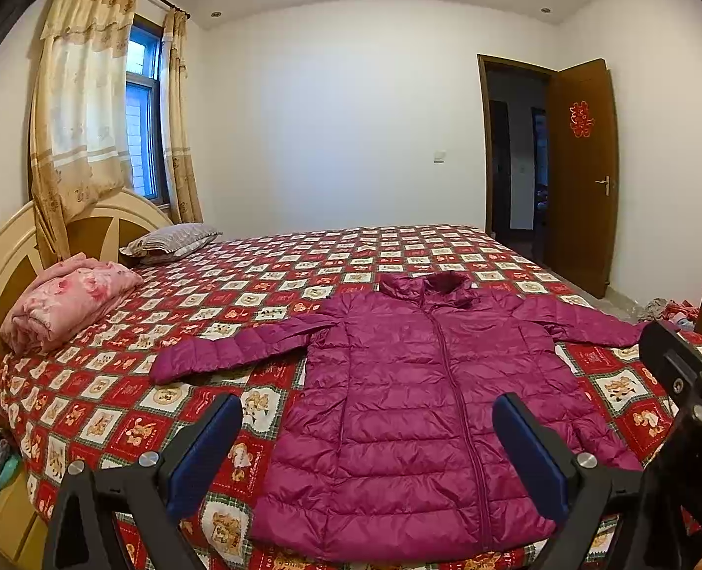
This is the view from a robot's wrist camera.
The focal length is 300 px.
### Find the distance between the point at [432, 171] and the camera. (in feet) No need to be exact. Answer in a sentence.
The camera depth at the point at [432, 171] is 8 ft.

### Say which is more distant from the camera: the point at [462, 421] or the point at [231, 143]. Answer in a sentence.
Of the point at [462, 421] and the point at [231, 143], the camera is farther from the point at [231, 143].

### Depth estimate for the point at [398, 132], please. (in feet) No need to be exact. Answer in a sentence.
The point at [398, 132] lies at roughly 7 ft from the camera.

### The point at [432, 230] is less than 3 ft from camera, true? True or false?
false

### Is the point at [613, 214] less than 2.3 ft away from where the picture was taken? True or false?
false

### Where along the depth axis is the point at [500, 108], counting from the camera (feet)? No need to be exact. Answer in a sentence.
The camera is separated from the point at [500, 108] by 11 ft.

